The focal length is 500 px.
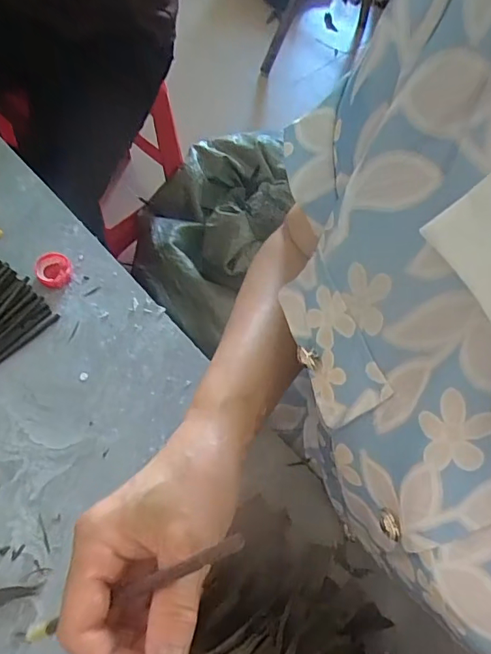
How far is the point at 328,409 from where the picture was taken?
0.275 m

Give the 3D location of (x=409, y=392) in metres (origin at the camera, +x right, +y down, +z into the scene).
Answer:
(0.077, 0.031, 0.239)

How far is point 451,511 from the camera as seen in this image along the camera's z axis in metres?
0.229

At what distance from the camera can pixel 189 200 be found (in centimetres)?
117.6

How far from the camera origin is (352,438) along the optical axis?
273 millimetres

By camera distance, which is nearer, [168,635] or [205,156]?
[168,635]

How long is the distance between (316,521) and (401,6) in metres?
0.349

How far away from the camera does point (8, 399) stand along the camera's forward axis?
1.421 ft

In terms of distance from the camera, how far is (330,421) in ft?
0.899

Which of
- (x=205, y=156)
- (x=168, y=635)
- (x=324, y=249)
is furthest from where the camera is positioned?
(x=205, y=156)

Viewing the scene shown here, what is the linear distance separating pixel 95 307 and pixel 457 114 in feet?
1.174

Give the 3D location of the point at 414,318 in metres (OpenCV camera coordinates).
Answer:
(0.079, -0.004, 0.234)

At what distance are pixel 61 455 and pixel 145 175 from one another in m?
1.063

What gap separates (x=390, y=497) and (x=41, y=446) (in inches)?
11.36

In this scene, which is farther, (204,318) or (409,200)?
(204,318)

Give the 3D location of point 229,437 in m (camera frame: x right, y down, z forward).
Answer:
(-0.009, 0.060, 0.273)

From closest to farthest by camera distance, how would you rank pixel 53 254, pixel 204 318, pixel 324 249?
1. pixel 324 249
2. pixel 53 254
3. pixel 204 318

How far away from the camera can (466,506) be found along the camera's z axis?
0.746 ft

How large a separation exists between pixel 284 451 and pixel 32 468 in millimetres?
206

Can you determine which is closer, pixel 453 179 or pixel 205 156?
pixel 453 179

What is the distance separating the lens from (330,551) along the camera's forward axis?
39.1 cm

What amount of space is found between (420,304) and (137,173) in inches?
50.36

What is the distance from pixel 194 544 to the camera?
0.238 meters
